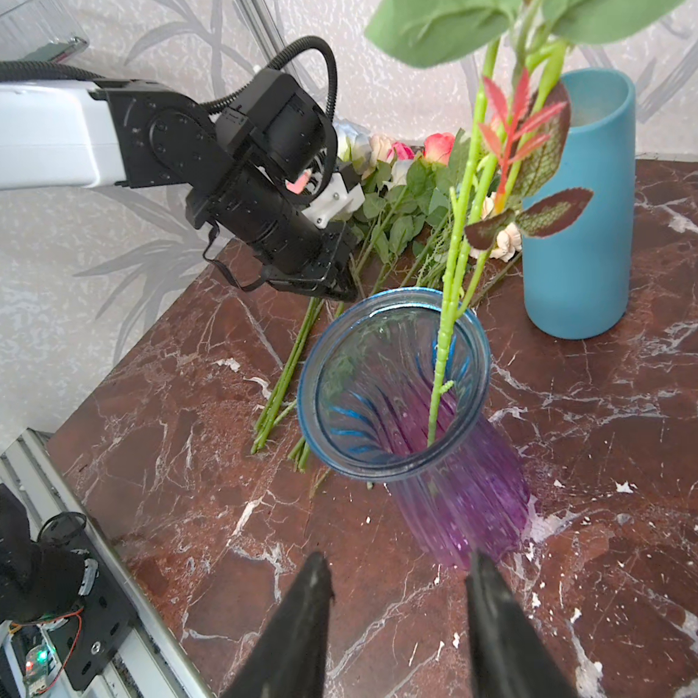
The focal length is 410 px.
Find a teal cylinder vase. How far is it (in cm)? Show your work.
Location: (575, 275)
Opposite edges: (571, 339), (588, 69)
Span in the image = √((588 - 571)² + (339 - 69)²) = 271 px
Actual span ≈ 21.8 cm
Depth = focal length × actual span / span in the image = 410 × 21.8 / 271 = 33.0 cm
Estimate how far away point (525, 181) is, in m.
0.153
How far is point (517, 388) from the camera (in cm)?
41.8
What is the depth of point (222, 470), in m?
0.483
